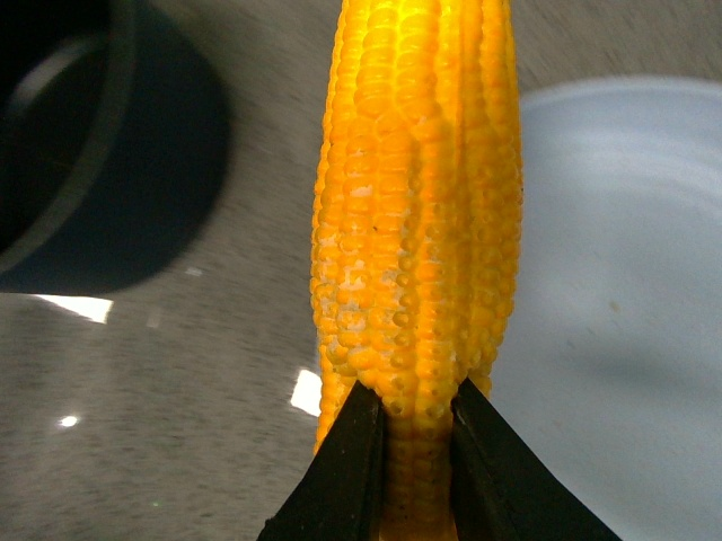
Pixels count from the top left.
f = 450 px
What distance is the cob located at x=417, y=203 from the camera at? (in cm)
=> approximately 8.5 cm
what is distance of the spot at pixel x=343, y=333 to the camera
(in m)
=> approximately 0.088 m
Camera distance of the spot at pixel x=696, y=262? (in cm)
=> approximately 17.6 cm
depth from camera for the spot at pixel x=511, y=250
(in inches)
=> approximately 3.7 in
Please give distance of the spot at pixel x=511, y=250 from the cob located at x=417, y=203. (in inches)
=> approximately 1.0 in
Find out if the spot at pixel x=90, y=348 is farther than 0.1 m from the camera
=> yes
